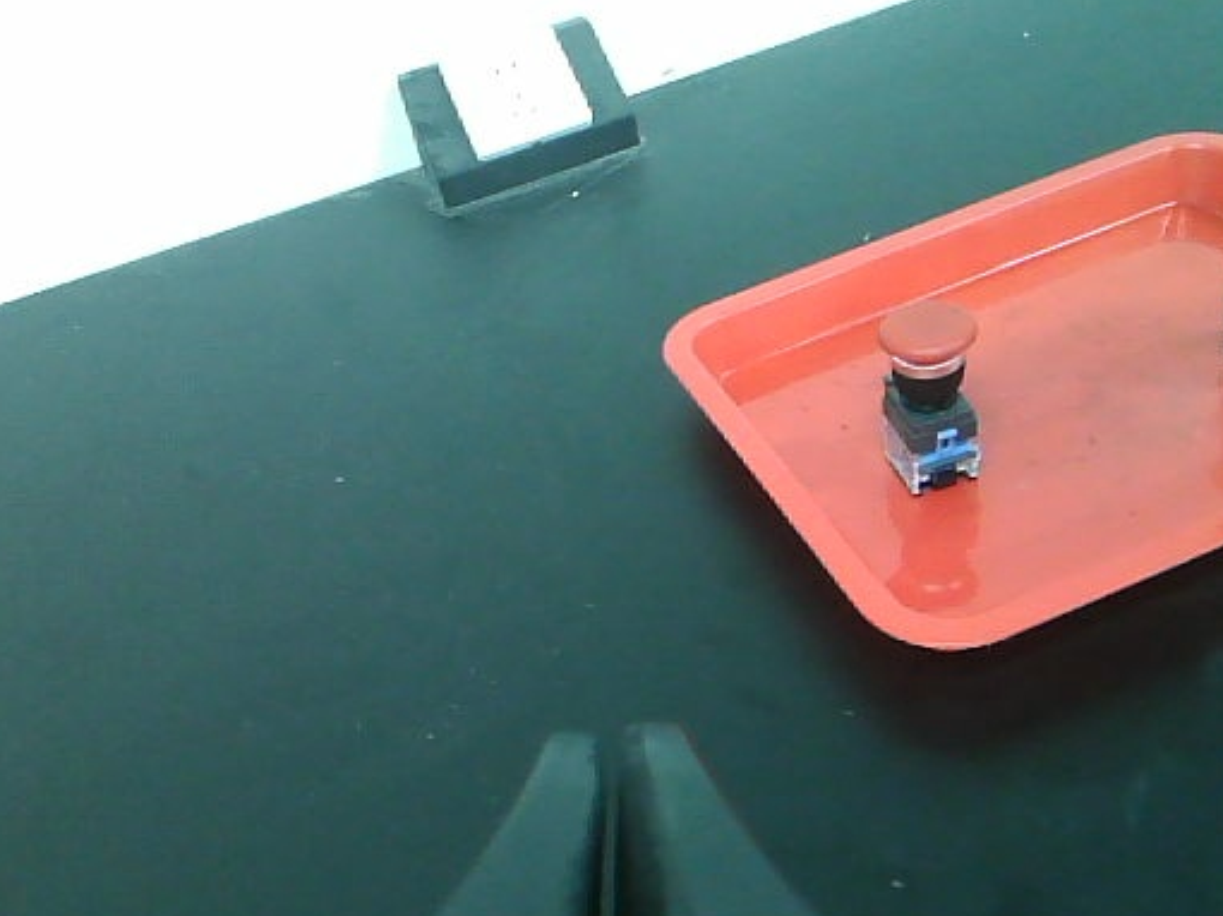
- To slide the red cap seen at (x=931, y=332) away from the centre of the photo, which side of it should I push, left or right?
= left
- The tray seen at (x=1145, y=452) would end up on which side, left or right, if the picture were turned through 180°?
= left
